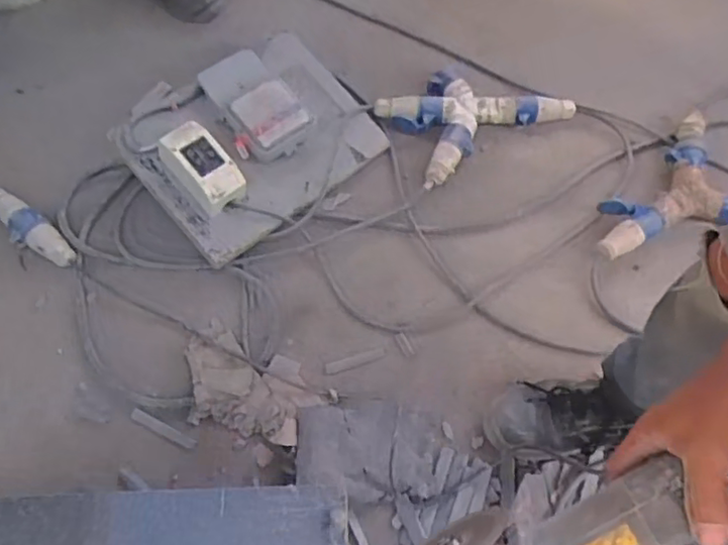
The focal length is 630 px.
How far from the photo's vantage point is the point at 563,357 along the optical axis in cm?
102.7

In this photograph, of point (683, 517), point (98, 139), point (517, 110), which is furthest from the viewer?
point (98, 139)

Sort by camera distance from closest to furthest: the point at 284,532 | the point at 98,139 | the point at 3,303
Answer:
the point at 284,532 → the point at 3,303 → the point at 98,139

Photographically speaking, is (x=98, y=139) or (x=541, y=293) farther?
(x=98, y=139)

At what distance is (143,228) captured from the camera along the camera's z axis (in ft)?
3.570

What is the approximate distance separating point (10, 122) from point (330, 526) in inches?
40.05

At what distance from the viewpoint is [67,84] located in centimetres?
126.1

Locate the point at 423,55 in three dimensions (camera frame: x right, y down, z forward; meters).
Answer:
(0.124, -0.452, 1.314)

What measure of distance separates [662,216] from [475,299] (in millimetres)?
365

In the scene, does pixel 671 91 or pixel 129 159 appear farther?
pixel 671 91

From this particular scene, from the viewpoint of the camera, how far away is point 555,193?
1144 millimetres

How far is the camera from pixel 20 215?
3.530 feet

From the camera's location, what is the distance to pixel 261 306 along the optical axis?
3.433ft

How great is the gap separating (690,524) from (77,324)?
0.910 metres

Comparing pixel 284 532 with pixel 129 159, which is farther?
pixel 129 159

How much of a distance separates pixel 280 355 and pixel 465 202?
0.422 metres

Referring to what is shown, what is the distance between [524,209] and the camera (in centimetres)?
112.2

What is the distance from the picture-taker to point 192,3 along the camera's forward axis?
4.249 ft

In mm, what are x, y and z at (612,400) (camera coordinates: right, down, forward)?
(337, 173, 859)

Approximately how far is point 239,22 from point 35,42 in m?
0.397

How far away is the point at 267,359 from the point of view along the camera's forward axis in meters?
1.000

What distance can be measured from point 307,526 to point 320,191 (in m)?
0.583

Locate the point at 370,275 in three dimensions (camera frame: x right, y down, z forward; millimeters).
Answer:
(10, 4, 1074)
